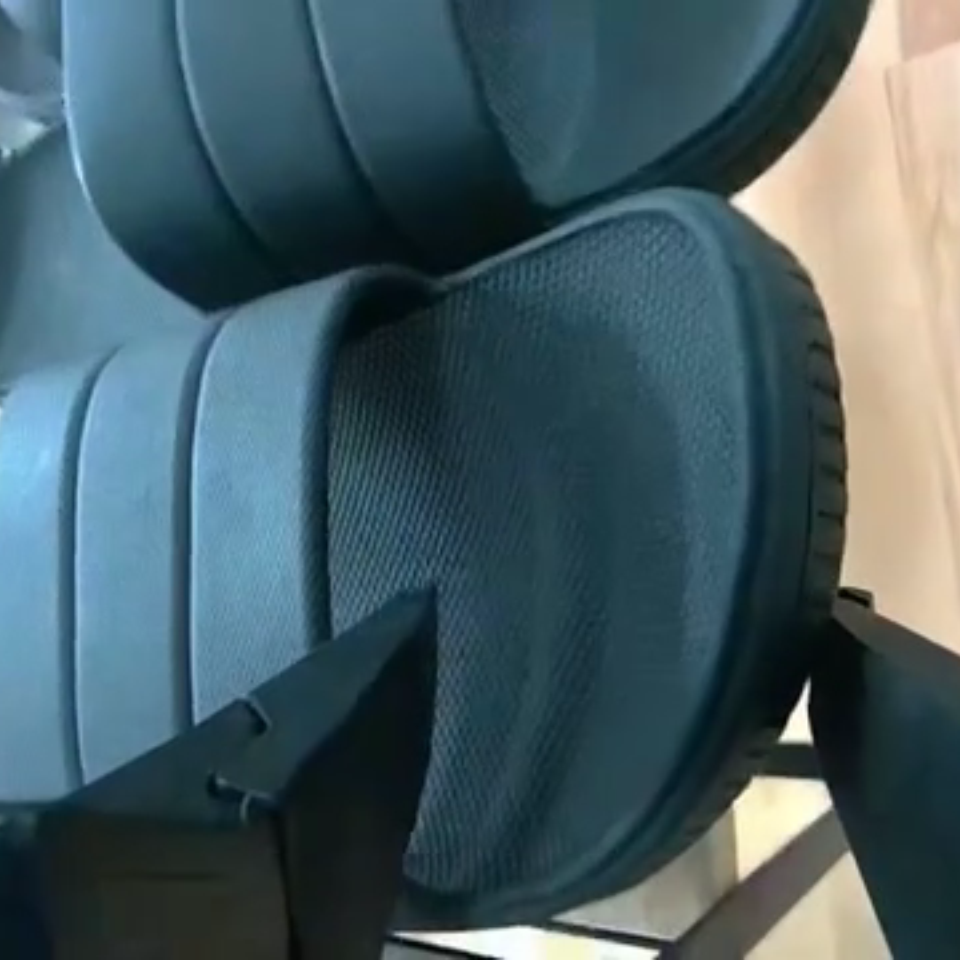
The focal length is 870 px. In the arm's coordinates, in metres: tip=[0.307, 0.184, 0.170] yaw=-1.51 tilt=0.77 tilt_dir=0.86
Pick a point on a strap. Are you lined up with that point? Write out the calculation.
Strap: pixel (425, 134)
Where the gripper would land if it went straight down: (637, 638)
Offset right in the image ~ -0.029 m
Offset up in the image ~ 0.075 m
Image right, in the arm's axes = (cos(yaw), sin(yaw)) = (cos(-1.51), sin(-1.51)) = (0.061, -0.998)
Image up, in the arm's axes = (-sin(yaw), cos(yaw)) = (0.998, 0.061)
Move = offset right * image right + offset up * image up = -0.029 * (0.061, -0.998) + 0.075 * (0.998, 0.061) = (0.073, 0.034) m
Target = tip + move = (0.307, 0.184) + (0.073, 0.034) = (0.380, 0.218) m
Length of the move = sqrt(0.073**2 + 0.034**2) = 0.081 m
Lined up (within 0.02 m)? 0.081 >= 0.02, so no
